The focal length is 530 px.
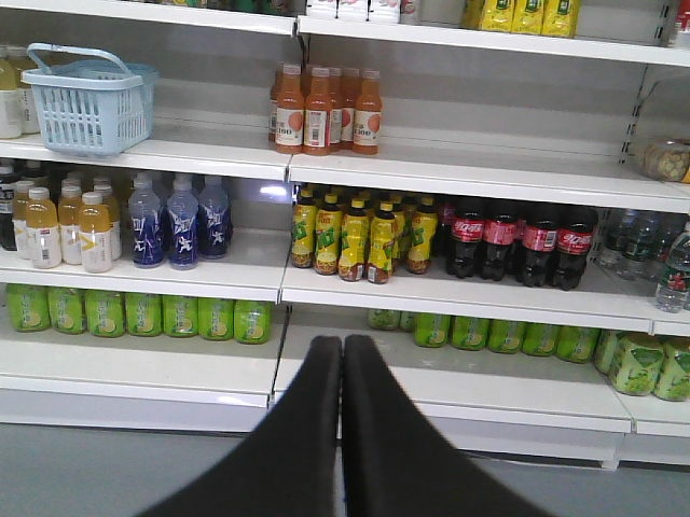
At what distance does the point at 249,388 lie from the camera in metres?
1.32

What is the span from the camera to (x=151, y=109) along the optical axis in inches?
49.02

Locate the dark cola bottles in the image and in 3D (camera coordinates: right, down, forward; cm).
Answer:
(518,242), at (39.7, 0.0, 121.2)

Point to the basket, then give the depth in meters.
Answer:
(81, 120), 1.060 meters

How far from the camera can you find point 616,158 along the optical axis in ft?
4.41

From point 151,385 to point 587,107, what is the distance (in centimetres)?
125.6

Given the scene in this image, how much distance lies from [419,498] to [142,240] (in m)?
1.32

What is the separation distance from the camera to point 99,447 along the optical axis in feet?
4.28

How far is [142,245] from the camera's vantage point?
1.29 metres

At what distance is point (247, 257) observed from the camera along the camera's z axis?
55.80 inches

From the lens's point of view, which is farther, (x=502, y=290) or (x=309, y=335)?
(x=309, y=335)

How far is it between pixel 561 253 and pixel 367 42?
2.360 ft

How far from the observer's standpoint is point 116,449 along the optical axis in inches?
51.43

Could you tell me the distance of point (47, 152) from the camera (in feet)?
3.69

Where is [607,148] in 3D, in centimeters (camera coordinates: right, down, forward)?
(66.0, -23.7, 133.9)

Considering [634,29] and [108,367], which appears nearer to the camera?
[634,29]

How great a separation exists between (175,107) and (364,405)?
149.2 centimetres

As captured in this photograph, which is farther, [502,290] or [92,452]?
[92,452]

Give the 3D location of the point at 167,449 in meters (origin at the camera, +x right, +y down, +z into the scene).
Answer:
(-0.427, 0.506, 1.316)
